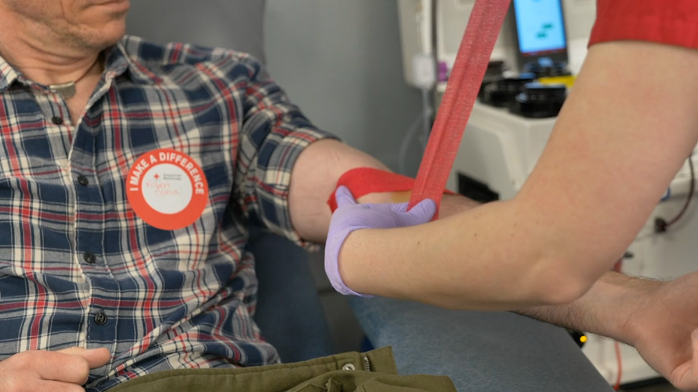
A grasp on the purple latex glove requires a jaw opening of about 11 cm.
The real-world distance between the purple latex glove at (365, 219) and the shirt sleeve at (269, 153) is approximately 39 cm.
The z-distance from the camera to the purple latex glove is 99 cm.
